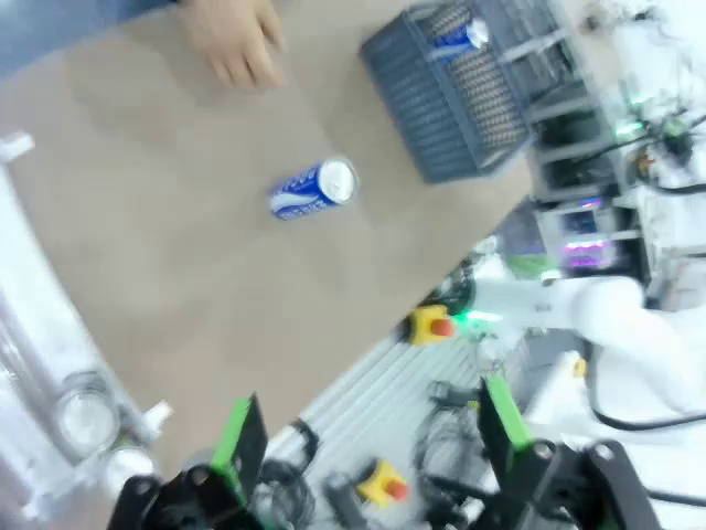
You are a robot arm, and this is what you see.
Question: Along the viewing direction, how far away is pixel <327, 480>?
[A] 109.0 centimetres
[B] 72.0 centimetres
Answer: B

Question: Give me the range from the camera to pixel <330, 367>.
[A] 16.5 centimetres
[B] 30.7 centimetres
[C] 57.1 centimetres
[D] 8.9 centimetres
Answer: C

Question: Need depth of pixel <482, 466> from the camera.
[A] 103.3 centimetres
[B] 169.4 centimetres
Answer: A

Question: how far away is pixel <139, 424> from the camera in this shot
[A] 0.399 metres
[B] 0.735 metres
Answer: A

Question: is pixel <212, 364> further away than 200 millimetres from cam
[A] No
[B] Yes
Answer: B

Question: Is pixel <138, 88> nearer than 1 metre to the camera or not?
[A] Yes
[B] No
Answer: A

